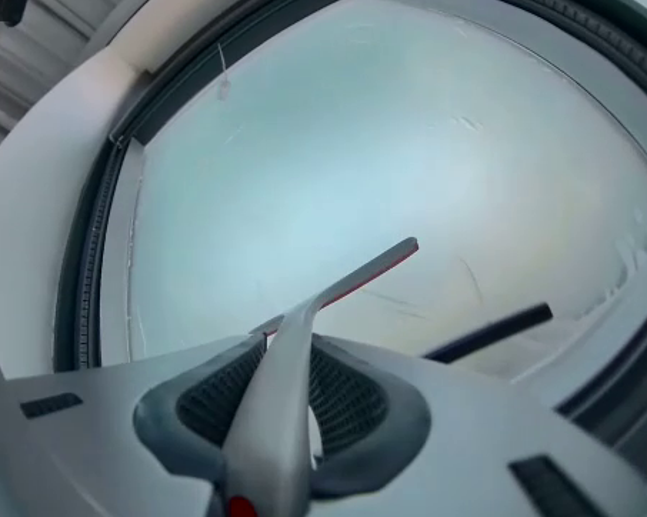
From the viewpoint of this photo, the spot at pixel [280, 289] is 209 mm away.
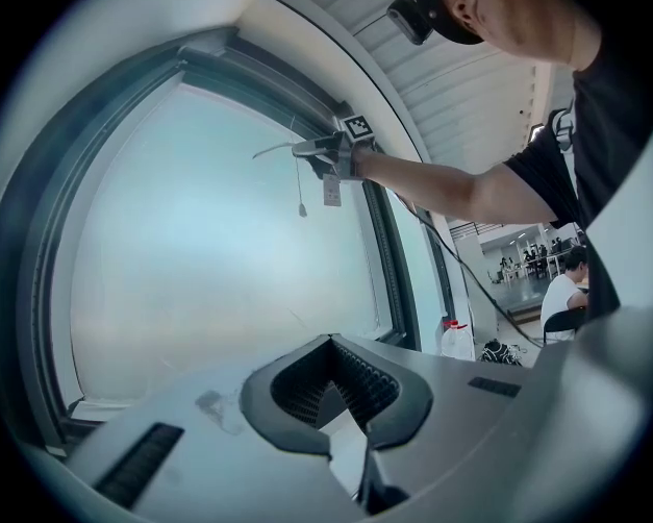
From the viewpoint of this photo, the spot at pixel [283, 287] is 327 mm away.
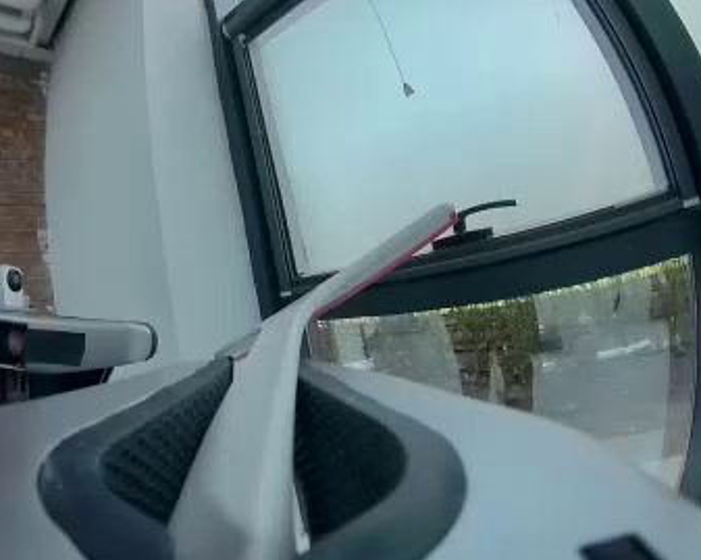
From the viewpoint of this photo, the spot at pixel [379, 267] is 152 mm away.
